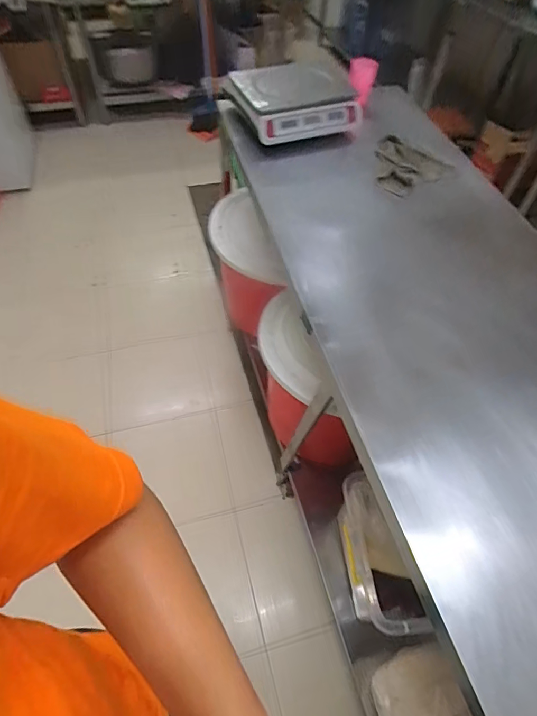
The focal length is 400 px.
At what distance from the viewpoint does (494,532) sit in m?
0.883

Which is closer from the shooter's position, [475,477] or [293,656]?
[475,477]

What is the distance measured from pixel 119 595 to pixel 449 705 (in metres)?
0.905

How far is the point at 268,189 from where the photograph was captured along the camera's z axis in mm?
1112

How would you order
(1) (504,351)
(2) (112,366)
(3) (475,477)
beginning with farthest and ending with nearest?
(2) (112,366) → (3) (475,477) → (1) (504,351)

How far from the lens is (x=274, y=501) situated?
4.640 ft

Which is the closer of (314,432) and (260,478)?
(314,432)

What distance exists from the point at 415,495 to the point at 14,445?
0.879 meters

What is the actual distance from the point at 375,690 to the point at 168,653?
0.978 meters

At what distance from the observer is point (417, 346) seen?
83.0 centimetres

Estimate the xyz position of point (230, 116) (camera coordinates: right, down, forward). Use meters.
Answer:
(-0.131, -0.836, 1.396)

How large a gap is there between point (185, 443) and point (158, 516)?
129.8 centimetres

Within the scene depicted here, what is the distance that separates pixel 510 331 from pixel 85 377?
5.338ft

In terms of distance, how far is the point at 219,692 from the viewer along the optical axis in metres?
0.242

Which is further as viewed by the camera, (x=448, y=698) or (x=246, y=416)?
(x=246, y=416)

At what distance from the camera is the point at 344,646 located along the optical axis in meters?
1.155

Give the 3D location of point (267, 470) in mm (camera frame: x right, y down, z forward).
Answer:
(-5, 419, 1495)

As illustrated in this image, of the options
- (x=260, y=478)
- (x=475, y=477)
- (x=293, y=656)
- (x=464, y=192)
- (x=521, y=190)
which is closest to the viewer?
(x=475, y=477)

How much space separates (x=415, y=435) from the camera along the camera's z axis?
0.882 meters

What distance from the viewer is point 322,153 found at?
1.196m

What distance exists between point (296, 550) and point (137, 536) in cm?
116.6

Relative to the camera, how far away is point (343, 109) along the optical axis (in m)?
1.184

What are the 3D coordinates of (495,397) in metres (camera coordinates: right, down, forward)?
(0.472, 0.083, 0.839)
